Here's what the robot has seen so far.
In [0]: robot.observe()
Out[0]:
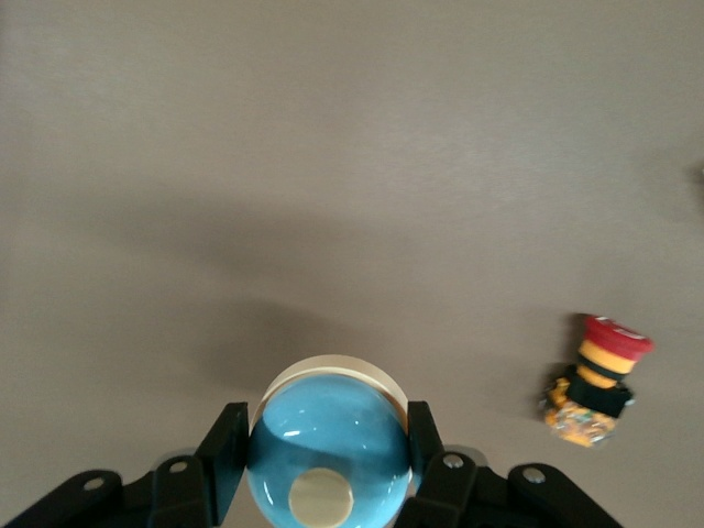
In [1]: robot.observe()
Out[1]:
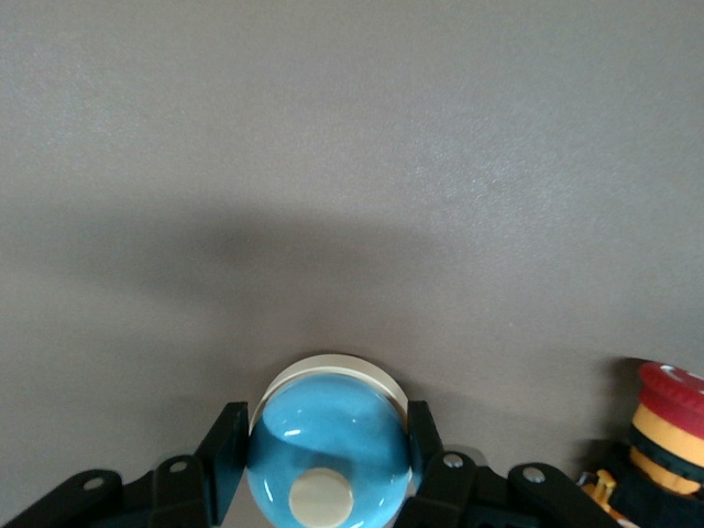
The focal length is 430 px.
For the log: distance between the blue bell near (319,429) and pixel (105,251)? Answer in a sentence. The distance is about 11.0 centimetres.
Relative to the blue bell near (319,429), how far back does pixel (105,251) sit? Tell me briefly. Close to 3.6 centimetres.
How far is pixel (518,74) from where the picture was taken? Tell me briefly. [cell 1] 15.4 centimetres from the camera.
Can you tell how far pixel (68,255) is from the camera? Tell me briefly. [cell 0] About 28.3 centimetres.
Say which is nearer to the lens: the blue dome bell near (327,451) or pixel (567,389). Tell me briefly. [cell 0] Should be the blue dome bell near (327,451).
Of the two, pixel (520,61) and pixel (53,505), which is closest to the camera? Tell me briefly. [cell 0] Closer: pixel (53,505)
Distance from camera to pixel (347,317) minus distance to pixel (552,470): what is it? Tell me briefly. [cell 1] Roughly 6.1 centimetres farther from the camera.
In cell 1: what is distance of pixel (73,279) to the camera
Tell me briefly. About 16.9 centimetres.
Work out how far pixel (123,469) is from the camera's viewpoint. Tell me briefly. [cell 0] About 30.5 centimetres.
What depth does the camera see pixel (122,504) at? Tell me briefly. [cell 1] Around 10.5 centimetres.
